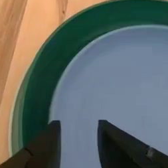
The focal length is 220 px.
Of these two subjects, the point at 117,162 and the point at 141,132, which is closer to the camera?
the point at 117,162

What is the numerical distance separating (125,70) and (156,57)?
3.8 centimetres

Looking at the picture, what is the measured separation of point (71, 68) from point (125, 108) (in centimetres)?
6.4

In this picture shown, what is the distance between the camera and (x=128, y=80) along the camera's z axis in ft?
0.719

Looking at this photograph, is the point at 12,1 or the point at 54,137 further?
the point at 12,1

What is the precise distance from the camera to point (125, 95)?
214 mm

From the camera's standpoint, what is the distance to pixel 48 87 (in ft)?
0.606

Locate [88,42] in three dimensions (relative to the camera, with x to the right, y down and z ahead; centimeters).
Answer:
(0.4, -4.1, 21.5)

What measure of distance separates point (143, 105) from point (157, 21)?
0.094 m

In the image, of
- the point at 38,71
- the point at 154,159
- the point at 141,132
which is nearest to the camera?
the point at 154,159

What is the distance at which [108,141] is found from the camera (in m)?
0.087

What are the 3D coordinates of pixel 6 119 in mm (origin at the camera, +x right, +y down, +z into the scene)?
(-73, 33, 193)

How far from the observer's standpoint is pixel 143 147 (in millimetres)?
76

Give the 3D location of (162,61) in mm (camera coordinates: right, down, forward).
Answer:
(80, -23, 234)

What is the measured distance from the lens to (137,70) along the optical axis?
0.225 m

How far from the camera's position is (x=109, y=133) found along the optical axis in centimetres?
8.9

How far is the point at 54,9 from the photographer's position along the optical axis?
0.255 metres

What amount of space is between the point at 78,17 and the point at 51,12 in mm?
54

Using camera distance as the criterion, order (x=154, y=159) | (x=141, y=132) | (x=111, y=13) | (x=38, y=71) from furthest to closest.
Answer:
1. (x=111, y=13)
2. (x=141, y=132)
3. (x=38, y=71)
4. (x=154, y=159)

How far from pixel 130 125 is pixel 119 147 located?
13.4 centimetres

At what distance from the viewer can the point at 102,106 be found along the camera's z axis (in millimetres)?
204

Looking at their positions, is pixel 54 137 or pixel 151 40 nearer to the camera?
pixel 54 137

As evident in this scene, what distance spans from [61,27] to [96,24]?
38 mm
